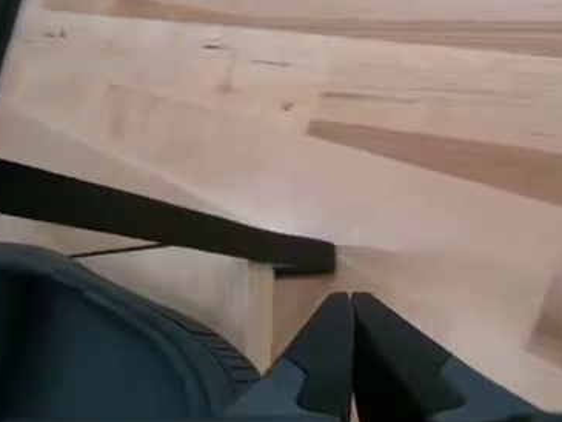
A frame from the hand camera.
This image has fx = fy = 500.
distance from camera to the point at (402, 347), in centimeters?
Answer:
Approximately 7.6 cm.
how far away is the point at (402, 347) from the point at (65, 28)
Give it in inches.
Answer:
I'd say 16.5 in.
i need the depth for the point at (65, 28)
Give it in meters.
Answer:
Looks like 0.410 m.
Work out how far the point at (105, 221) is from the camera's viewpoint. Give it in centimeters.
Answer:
It's 12.2 cm away.
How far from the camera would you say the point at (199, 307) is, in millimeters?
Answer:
Close to 178 mm.
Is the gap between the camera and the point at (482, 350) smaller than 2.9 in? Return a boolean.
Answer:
False
